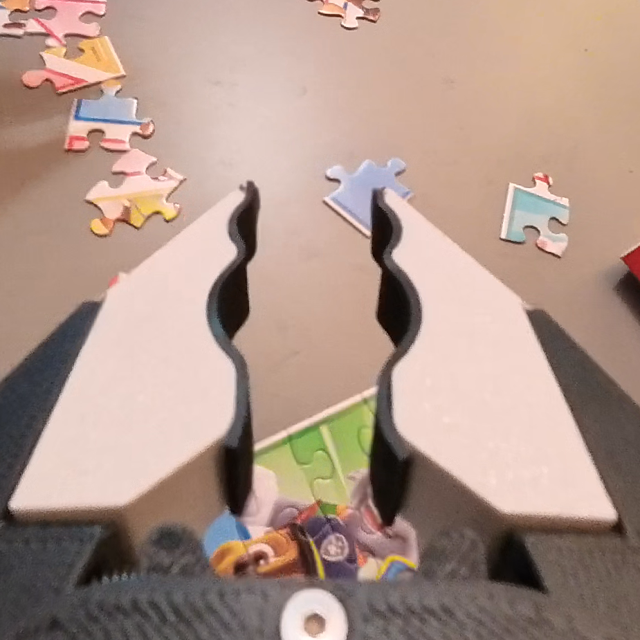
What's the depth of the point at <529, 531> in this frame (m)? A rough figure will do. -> Depth: 0.07 m.
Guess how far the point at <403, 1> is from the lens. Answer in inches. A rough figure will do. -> Estimated at 14 in.
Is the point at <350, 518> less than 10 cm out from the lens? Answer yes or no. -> No.
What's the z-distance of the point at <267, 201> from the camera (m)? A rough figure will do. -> About 0.28 m.
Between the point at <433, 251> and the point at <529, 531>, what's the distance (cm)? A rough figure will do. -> Straight line: 5 cm.
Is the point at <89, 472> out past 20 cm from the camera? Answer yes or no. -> No.
